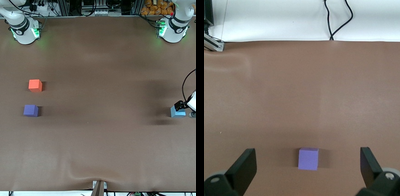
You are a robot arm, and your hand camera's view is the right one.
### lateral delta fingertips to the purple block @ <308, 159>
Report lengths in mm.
left by 24 mm

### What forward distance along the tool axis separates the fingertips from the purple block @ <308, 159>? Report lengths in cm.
38.3 cm

